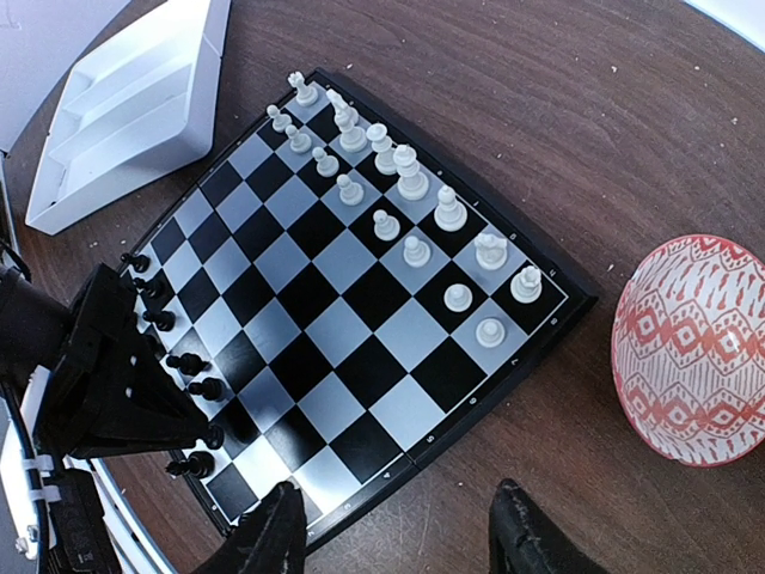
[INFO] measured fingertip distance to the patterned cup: 21.0 cm
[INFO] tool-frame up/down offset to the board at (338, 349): down by 4.4 cm
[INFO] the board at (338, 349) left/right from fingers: left by 3.2 cm
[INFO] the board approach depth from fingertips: 14.0 cm
